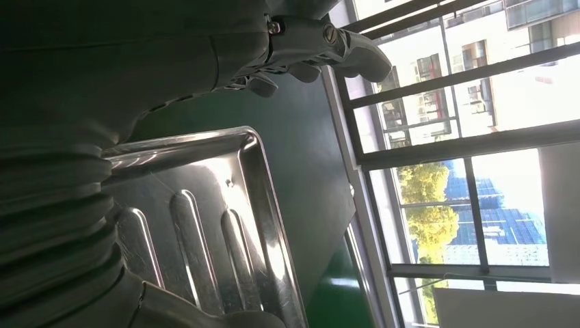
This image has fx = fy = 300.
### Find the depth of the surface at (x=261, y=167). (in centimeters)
Approx. 28.9cm.

